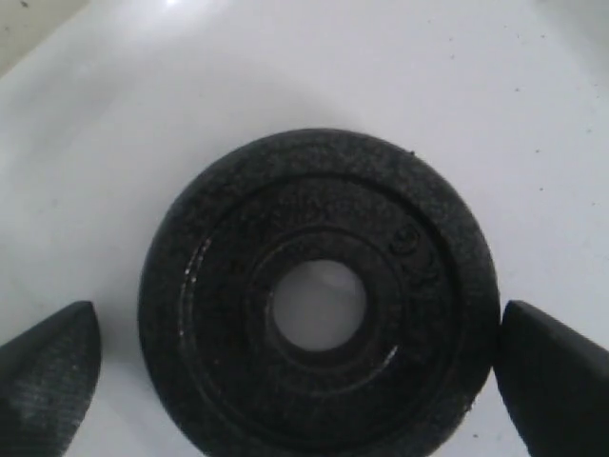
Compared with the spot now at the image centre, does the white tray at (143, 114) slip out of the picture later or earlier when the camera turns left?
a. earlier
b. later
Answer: b
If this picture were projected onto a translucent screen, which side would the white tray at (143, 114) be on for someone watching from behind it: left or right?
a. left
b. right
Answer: b
